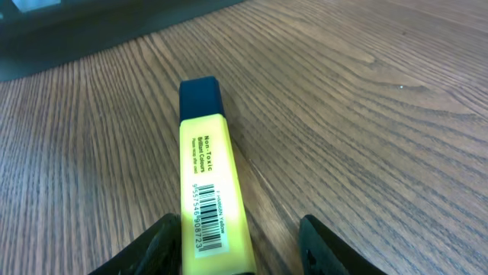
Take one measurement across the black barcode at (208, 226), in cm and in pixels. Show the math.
Actual size ≈ 2.4 cm
Edges: (207, 185), (210, 249)
Apparent size = √((210 - 207)² + (249 - 185)²) = 64 px
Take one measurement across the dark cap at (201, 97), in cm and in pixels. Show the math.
Actual size ≈ 2.2 cm
Edges: (180, 101), (220, 95)
Apparent size = √((220 - 180)² + (101 - 95)²) = 40 px
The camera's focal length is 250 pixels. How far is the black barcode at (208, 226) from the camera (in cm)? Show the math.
Depth = focal length · actual size / apparent size = 250 · 2.4 / 64 = 9.4 cm
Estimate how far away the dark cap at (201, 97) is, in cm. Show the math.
Depth = focal length · actual size / apparent size = 250 · 2.2 / 40 = 13.8 cm
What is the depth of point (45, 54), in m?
0.195
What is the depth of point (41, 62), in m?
0.198
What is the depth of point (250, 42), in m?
0.205
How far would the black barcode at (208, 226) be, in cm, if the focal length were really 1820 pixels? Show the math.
Depth = focal length · actual size / apparent size = 1820 · 2.4 / 64 = 68.2 cm
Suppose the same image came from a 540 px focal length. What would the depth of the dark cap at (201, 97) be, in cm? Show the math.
Depth = focal length · actual size / apparent size = 540 · 2.2 / 40 = 29.7 cm
